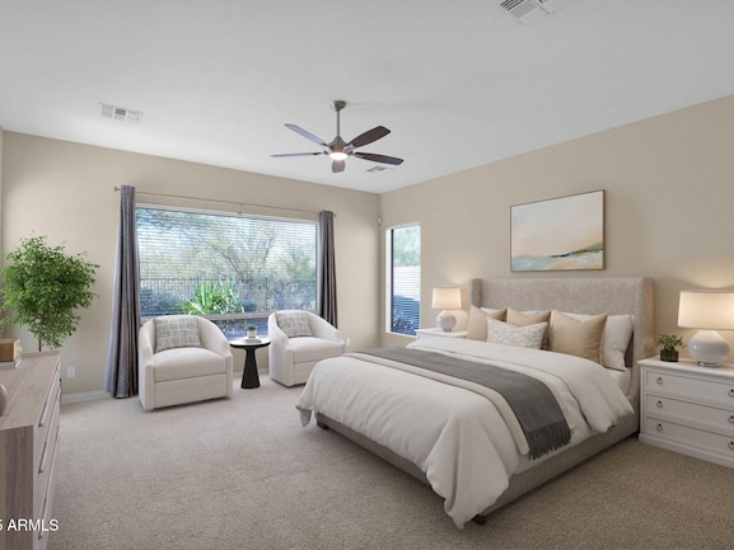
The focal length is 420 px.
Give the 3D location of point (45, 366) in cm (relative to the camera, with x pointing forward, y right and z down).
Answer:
(251, -190, 54)

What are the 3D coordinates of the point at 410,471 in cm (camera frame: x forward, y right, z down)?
(275, 28, 129)

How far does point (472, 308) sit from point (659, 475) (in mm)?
2441

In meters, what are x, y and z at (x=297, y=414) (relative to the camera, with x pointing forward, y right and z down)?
(4.23, -0.70, 1.41)

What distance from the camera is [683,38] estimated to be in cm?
260

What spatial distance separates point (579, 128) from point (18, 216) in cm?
585

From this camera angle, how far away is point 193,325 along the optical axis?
5.16 metres

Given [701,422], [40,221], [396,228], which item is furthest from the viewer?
[396,228]

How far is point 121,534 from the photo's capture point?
229 cm

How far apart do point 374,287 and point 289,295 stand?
152 cm

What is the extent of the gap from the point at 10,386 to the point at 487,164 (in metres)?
5.07

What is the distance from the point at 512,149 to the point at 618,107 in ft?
4.27

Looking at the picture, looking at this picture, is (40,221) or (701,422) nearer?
(701,422)

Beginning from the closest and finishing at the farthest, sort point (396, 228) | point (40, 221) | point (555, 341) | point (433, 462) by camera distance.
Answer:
point (433, 462) < point (555, 341) < point (40, 221) < point (396, 228)

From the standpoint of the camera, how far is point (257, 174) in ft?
19.8

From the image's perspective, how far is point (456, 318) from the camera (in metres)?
5.56

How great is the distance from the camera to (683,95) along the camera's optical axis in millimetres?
3379

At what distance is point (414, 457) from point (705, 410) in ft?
7.68

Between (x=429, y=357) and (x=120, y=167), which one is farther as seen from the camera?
(x=120, y=167)

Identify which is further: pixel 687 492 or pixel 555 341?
pixel 555 341

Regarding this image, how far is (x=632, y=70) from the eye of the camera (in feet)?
9.82

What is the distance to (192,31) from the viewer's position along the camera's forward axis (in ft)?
8.51

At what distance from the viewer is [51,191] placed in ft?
15.3
